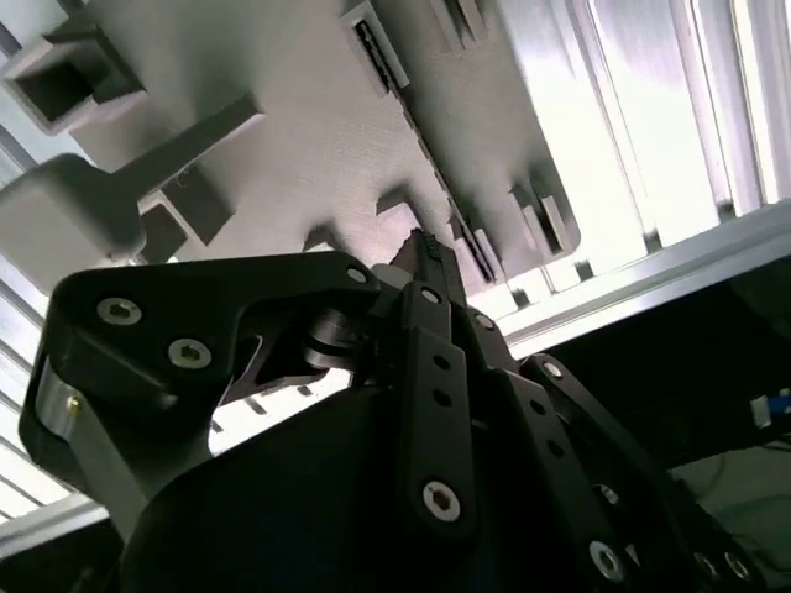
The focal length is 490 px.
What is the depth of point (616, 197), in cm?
25.9
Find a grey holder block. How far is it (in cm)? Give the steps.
Position in the image: (69, 79)
Opposite edges: (30, 113), (114, 50)
Apparent size = √((114 − 30)² + (113 − 50)²) = 105 px
Actual size ≈ 4.6 cm
Distance from the camera = focal length × actual size / apparent size = 490 × 4.6 / 105 = 21.5 cm
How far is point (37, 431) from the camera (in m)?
0.08
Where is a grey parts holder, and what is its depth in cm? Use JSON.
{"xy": [69, 215], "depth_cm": 11.5}
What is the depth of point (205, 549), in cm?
5.4
